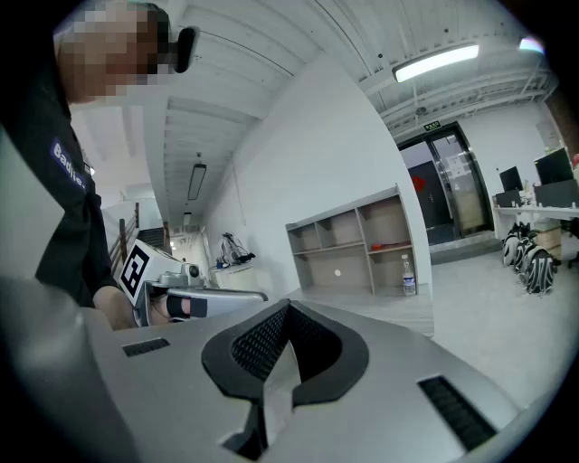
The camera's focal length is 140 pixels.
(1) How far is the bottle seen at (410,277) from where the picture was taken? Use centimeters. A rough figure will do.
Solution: 55 centimeters
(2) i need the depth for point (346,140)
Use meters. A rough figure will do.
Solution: 0.81 meters
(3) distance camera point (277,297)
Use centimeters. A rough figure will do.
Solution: 160 centimeters
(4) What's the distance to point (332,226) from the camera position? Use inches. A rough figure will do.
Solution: 39 inches
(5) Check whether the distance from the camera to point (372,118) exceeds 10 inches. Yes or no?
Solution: yes
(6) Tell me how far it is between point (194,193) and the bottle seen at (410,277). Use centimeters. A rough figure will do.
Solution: 304 centimeters
